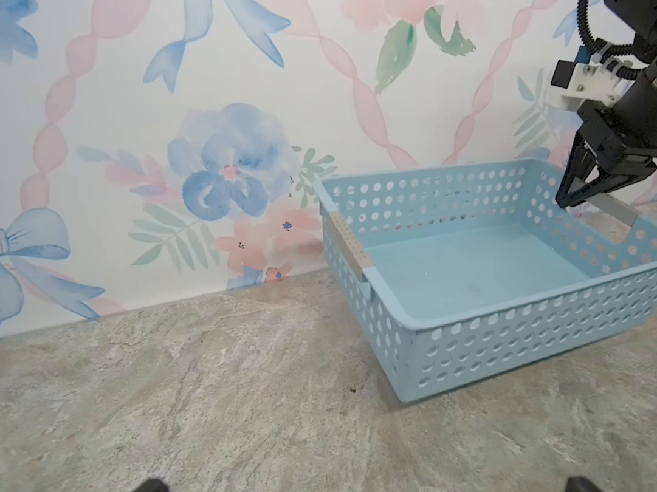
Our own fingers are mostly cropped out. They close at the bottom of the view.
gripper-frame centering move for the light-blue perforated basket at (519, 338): 4.8 in right and 4.5 in down.
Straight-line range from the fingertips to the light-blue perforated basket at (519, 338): 10.4 in.
